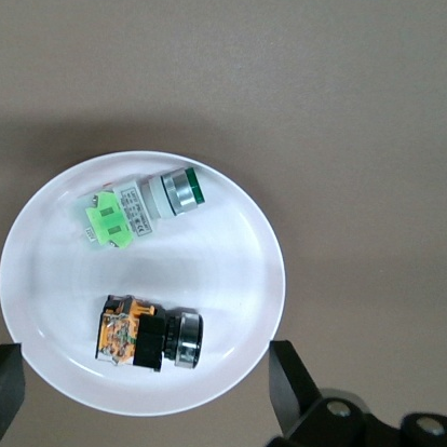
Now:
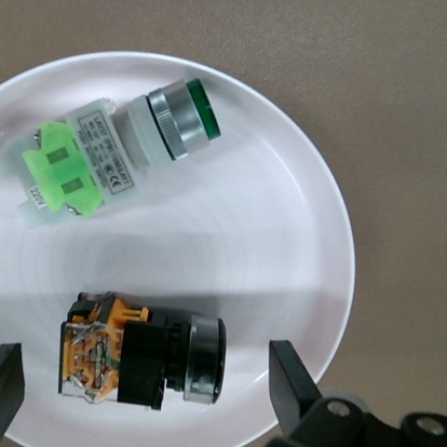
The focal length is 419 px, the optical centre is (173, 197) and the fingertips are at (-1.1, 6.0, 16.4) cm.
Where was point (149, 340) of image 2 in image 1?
[155, 327]
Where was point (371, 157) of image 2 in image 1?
[300, 215]
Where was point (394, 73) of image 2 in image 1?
[314, 165]
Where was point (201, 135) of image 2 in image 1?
[193, 202]
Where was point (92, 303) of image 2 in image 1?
[117, 302]
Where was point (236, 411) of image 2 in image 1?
[209, 376]
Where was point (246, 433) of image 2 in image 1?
[214, 391]
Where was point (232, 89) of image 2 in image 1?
[213, 174]
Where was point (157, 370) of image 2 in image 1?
[159, 345]
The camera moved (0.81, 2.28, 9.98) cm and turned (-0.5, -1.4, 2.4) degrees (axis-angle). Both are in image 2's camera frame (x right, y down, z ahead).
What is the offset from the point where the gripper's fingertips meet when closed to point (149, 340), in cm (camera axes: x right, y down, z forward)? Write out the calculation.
In image 1: (155, 327)
Lens distortion: small
Without the rotation = (155, 327) rotated by (0.5, 1.4, -2.4) degrees = (171, 323)
Parallax in x = 171 - 149 = 22 px
Pixels from centre = 171 - 173 = -2 px
Depth = (focal length * move right - pixels from centre * move ahead) / parallax = (419 * 0.81 - (-2) * 9.98) / 22 = (339.39 - (-19.96)) / 22 = 359.35 / 22 = 16.3 cm
Right of the camera = (x - centre x) * depth / focal length = (149 - 173) * 16.3 / 419 = -0.9 cm
Down from the camera = (y - centre y) * depth / focal length = (340 - 197) * 16.3 / 419 = 5.6 cm
From the fingertips = (right, down, depth) - fingertips = (-0.9, 5.6, 16.3) - (-1.1, 6.0, 16.4) = (0.2, -0.4, -0.1) cm
Between the fingers? yes
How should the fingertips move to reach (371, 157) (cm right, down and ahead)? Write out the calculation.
In image 1: (300, 215)
Lens distortion: small
Without the rotation = (300, 215) rotated by (0.5, 1.4, -2.4) degrees = (312, 206)
Parallax in x = 312 - 371 = -59 px
Pixels from centre = 312 - 173 = 139 px
Depth = (focal length * move right - pixels from centre * move ahead) / parallax = (419 * 0.81 - 139 * 9.98) / (-59) = (339.39 - 1387.22) / (-59) = -1047.83 / (-59) = 17.8 cm
Right of the camera = (x - centre x) * depth / focal length = (371 - 173) * 17.8 / 419 = 8.4 cm
Down from the camera = (y - centre y) * depth / focal length = (157 - 197) * 17.8 / 419 = -1.7 cm
From the fingertips = (right, down, depth) - fingertips = (8.4, -1.7, 17.8) - (-1.1, 6.0, 16.4) = (9.5, -7.7, 1.4) cm
Between the fingers? no
